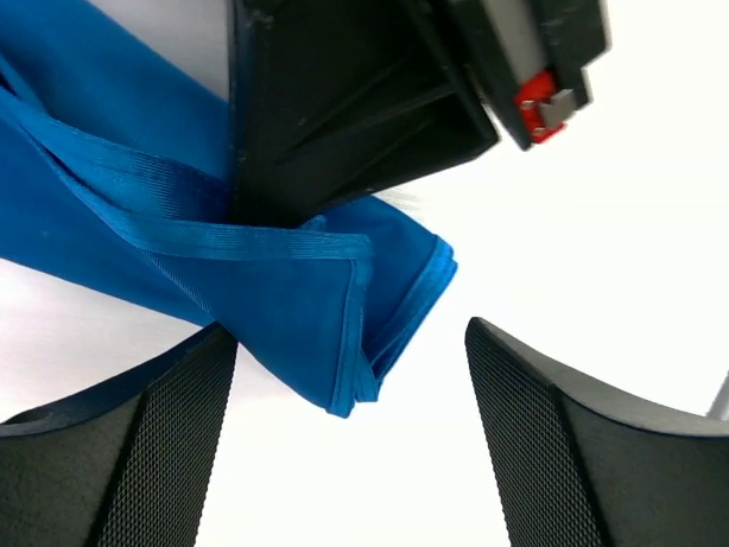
Input: Give me the depth of the surface at (420, 12).
Output: 3.3in
Input: Give me the depth of the surface at (192, 323).
Output: 7.1in
Input: Give me the depth of the surface at (451, 360).
Output: 8.2in
Input: Give me the depth of the surface at (449, 385).
Output: 8.4in
Input: Give me the depth of the surface at (646, 310).
Output: 8.5in
Input: Give me the depth of the surface at (442, 381).
Output: 8.3in
